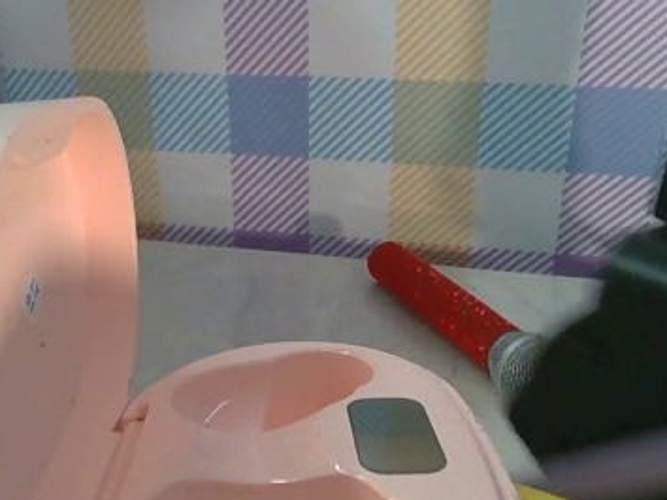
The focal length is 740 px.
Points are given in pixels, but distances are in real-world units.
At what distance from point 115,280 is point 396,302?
575 mm

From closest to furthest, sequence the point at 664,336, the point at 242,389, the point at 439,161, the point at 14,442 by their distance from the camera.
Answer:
the point at 14,442, the point at 242,389, the point at 664,336, the point at 439,161

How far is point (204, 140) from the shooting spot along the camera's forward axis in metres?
0.81

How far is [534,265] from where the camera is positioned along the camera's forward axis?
2.626 feet

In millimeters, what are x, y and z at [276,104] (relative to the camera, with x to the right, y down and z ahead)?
(-61, -154, 782)

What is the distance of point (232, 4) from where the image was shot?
746 millimetres

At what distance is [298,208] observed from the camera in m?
0.82

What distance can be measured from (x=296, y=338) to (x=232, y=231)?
276 millimetres

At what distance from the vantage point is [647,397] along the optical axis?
6.54 inches

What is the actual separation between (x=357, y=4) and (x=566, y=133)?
0.24 m

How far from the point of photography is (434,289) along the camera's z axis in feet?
2.00

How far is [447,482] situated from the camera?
2.73 inches

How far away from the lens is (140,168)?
0.84 meters

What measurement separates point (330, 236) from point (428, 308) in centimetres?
24.7

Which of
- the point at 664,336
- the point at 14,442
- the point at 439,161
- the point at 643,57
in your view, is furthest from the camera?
the point at 439,161

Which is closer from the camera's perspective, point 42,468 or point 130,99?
point 42,468

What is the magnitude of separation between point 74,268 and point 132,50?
0.75 meters

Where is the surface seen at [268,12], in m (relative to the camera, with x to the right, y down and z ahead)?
(-0.066, -0.240, 0.743)

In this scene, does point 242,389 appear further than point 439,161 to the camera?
No

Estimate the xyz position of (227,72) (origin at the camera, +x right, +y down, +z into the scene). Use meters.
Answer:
(-0.113, -0.187, 0.776)

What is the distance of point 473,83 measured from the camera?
737 mm

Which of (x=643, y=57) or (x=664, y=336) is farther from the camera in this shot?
(x=643, y=57)

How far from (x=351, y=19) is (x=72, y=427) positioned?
696 millimetres
